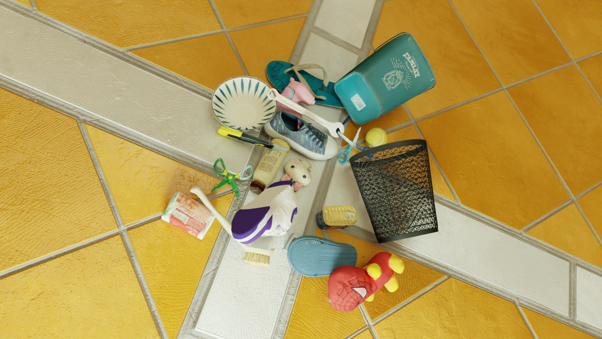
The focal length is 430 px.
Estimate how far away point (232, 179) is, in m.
1.13
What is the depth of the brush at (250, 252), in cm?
105.4
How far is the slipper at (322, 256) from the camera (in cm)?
112.1
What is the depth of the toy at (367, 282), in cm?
110.3
